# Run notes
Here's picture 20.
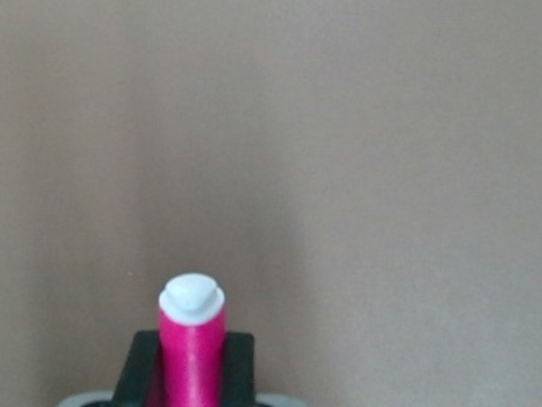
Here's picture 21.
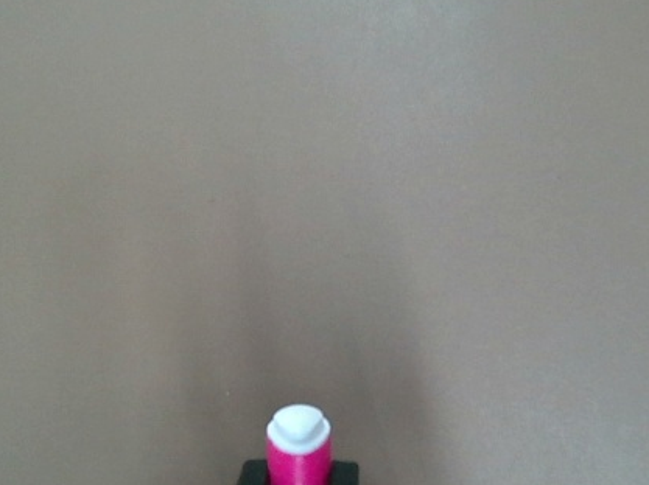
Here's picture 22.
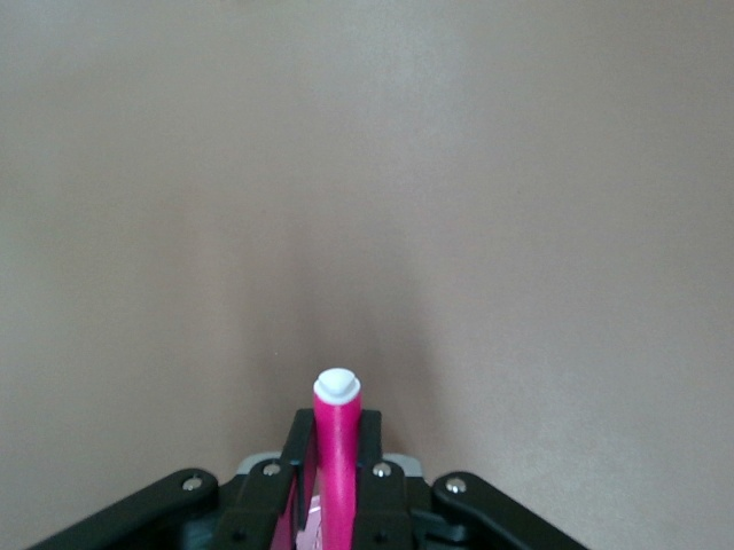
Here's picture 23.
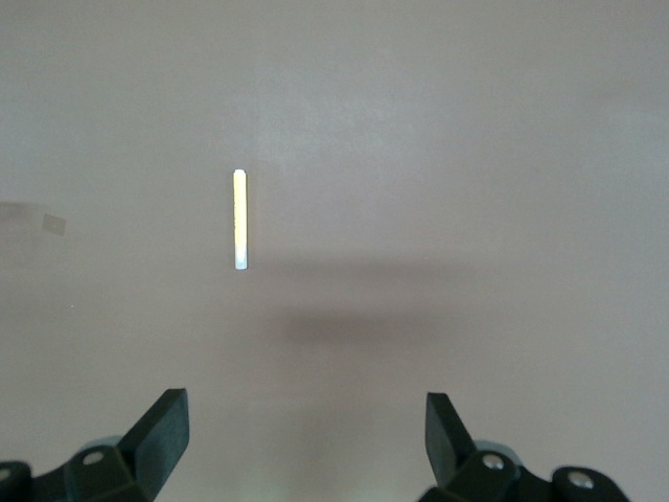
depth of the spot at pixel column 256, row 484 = 61.1 centimetres
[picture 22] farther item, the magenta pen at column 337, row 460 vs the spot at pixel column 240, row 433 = the spot at pixel column 240, row 433
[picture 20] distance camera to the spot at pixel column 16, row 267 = 32.9 centimetres
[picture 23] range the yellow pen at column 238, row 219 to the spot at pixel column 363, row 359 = 26.3 centimetres
